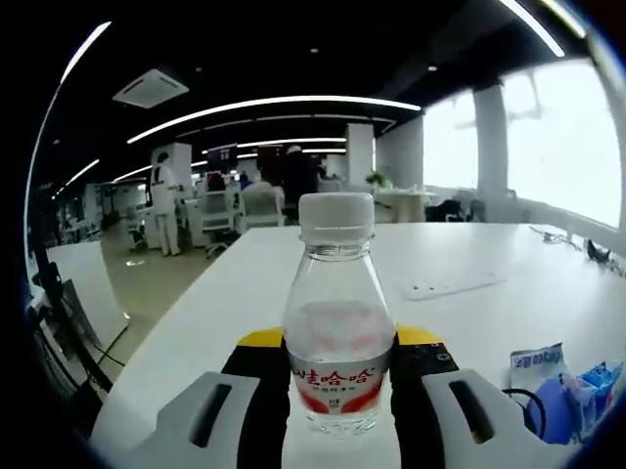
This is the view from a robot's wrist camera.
**From where this photo was taken, how far away is point <401, 83> in meters? Return JSON.**
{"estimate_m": 2.84}

**Let me know the depth of point <456, 131>. Give it in meters. Return JSON.**
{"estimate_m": 2.82}

**camera to point <177, 356> distance pls
Give it in meters. Return JSON.**
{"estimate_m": 0.19}

**How far is point <384, 135> from where the picture was taken in meters? Return JSON.**
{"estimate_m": 5.78}

**How far off is point <304, 383> from whoever took this picture in meters? Return JSON.**
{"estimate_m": 0.08}

**How far are point <384, 135> and point <401, 83> from each other in meters? Return JSON.**
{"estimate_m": 2.99}

**Point <328, 223> and point <422, 98>: which of them is farther from the lens? Return JSON.**
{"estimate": "point <422, 98>"}

